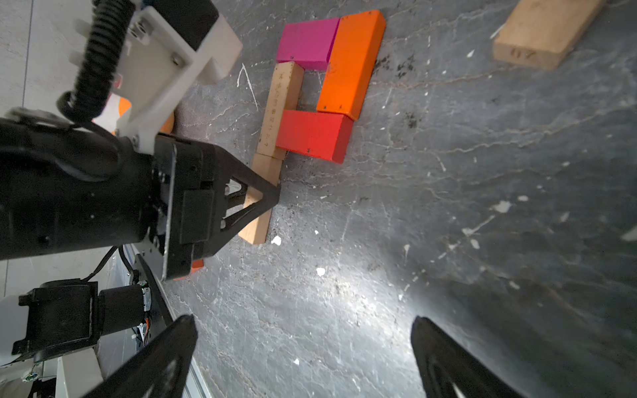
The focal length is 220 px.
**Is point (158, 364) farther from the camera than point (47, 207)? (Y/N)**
N

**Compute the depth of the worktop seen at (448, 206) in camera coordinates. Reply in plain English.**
It's 4.7 inches away.

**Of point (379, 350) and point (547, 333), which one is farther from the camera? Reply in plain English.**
Point (379, 350) is the farther one.

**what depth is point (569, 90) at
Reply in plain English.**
Approximately 3.7 inches.

